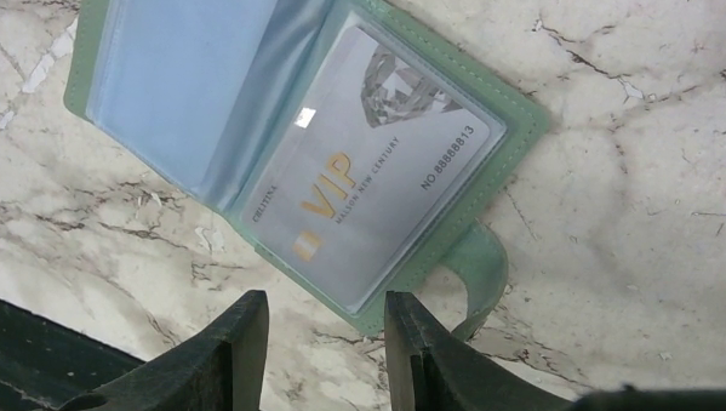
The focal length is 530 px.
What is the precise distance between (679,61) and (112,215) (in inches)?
8.84

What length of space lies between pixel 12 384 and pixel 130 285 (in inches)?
5.77

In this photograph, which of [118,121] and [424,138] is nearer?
[424,138]

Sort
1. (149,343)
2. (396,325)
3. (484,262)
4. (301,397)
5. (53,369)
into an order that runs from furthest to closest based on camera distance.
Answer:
(53,369) → (149,343) → (301,397) → (484,262) → (396,325)

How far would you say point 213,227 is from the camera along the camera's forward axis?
0.726 ft

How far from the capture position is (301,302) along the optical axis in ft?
0.725

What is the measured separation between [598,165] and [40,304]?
0.930 ft

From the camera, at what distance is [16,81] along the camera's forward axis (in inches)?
8.88

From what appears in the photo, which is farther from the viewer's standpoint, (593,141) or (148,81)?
(148,81)

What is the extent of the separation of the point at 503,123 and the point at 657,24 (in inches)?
1.86

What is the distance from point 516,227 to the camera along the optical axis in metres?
0.178

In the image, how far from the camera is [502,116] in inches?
6.53

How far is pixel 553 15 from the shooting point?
0.152 metres

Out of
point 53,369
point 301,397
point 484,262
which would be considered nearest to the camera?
point 484,262

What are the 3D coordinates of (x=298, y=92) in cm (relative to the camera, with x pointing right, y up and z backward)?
(-2.2, 3.8, -17.8)

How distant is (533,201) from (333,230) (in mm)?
71

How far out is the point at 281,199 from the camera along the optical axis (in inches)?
7.65

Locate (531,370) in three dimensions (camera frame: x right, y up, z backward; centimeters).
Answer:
(6.4, -6.2, -19.6)

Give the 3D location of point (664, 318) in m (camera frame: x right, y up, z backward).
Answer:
(0.100, -0.037, -0.173)

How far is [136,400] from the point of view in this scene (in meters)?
0.070

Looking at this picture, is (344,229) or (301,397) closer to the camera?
(344,229)

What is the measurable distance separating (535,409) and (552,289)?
4.74 inches

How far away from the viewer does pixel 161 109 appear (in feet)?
0.635
